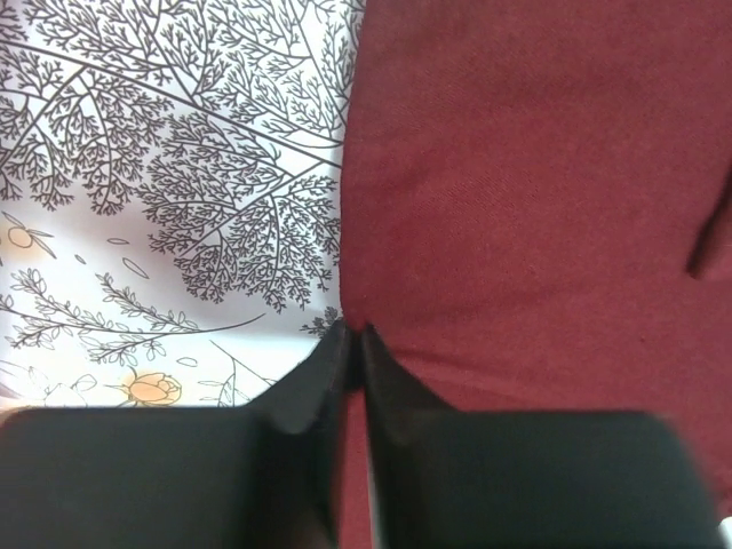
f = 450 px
### Is the point at [561, 158] more than 29 centimeters from where the picture was taken? Reply YES or NO.
NO

### What's the distance from my viewpoint to the point at [38, 301]? No need to be exact.
14 centimeters

### Camera distance of the point at [248, 342]? No need to be exact.
15 centimeters

### Give me the range from the camera to the point at [201, 233]. No need to be exact.
13 centimeters

### I want to know how far the point at [328, 248] is from the camera. No need to be exact.
13 centimeters

### Ranking the point at [310, 86] and the point at [311, 345] by distance from the camera, which comes out farther?
the point at [311, 345]

